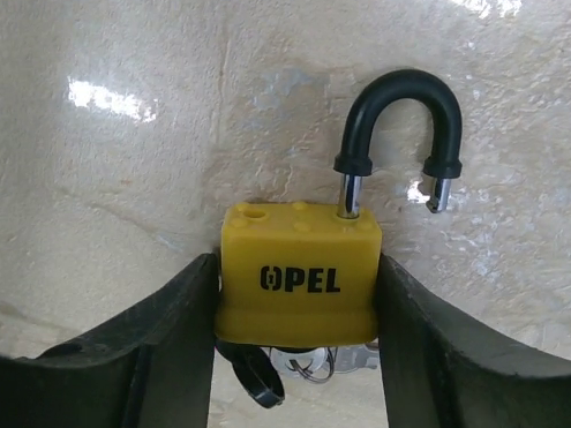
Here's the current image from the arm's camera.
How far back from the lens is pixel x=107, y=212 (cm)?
14.9
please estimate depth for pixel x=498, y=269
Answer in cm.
14.8
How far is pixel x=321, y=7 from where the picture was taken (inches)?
4.6
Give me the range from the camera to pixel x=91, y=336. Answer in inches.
3.3
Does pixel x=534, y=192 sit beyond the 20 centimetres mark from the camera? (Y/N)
N.
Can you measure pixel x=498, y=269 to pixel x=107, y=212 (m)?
0.130
